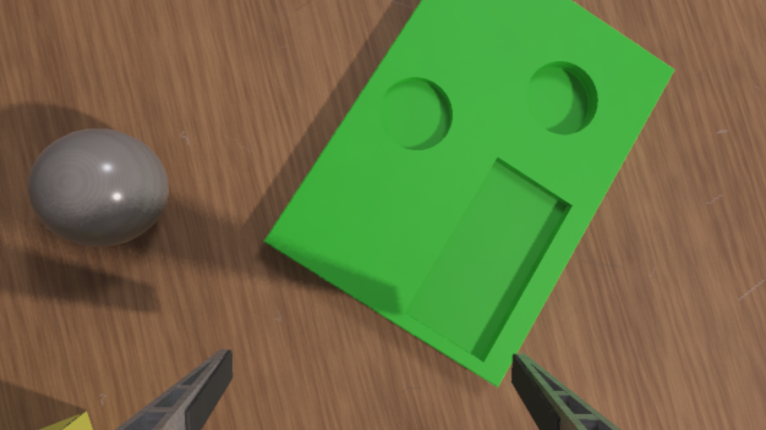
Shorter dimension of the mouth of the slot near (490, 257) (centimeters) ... 4 cm
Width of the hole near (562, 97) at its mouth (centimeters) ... 3 cm
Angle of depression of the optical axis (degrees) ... 82 deg
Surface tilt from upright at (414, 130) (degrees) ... 90 deg
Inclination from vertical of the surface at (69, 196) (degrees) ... 79 deg
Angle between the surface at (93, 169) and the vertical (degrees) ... 67 deg
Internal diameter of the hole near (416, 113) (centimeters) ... 3 cm
